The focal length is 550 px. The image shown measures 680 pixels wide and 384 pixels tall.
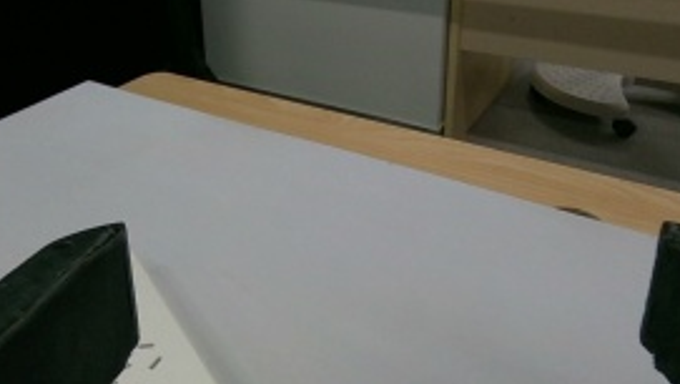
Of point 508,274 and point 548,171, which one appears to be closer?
point 508,274

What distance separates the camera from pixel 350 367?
0.29 meters

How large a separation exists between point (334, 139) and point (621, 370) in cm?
33.4

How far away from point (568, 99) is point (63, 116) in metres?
1.60

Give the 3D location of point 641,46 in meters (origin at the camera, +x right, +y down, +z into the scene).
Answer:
(0.710, -0.343, 1.287)

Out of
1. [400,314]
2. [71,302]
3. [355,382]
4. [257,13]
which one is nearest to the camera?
[71,302]

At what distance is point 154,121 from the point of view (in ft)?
1.81

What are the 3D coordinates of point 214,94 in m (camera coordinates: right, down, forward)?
(-0.149, -0.116, 0.651)

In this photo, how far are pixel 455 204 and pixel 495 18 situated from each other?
115.5cm

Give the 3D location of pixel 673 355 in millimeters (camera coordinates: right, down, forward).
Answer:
(53, 26, 85)

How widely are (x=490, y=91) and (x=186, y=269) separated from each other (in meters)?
1.70

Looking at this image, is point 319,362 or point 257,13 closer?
point 319,362

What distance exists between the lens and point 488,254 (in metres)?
0.36

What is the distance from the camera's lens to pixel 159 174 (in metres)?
0.47

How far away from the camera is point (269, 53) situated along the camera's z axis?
1791mm

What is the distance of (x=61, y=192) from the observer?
450 millimetres

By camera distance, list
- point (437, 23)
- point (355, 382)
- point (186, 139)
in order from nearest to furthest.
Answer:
1. point (355, 382)
2. point (186, 139)
3. point (437, 23)

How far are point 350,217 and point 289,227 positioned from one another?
0.04 m

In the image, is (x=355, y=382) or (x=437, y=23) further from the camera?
(x=437, y=23)

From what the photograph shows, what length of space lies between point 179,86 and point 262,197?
31.0 centimetres

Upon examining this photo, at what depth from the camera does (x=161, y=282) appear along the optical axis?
1.158 ft

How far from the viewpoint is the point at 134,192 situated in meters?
0.45

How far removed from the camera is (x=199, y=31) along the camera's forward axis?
1.60 metres
